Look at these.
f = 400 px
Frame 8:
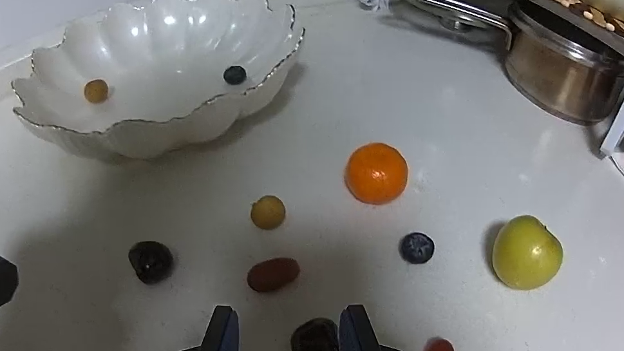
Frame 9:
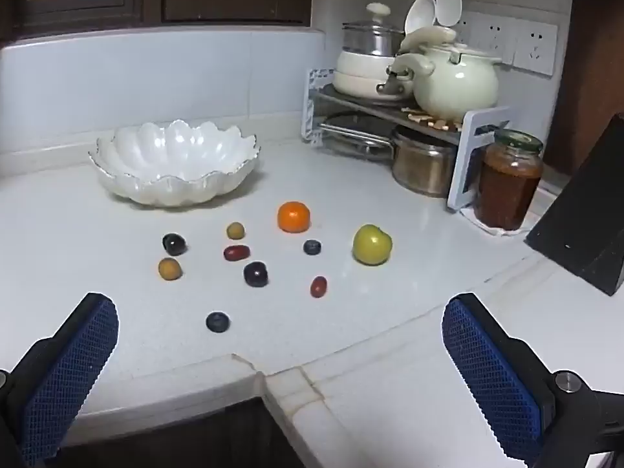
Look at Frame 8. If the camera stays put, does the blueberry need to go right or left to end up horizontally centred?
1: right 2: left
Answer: 2
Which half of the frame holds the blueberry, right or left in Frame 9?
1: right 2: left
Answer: 2
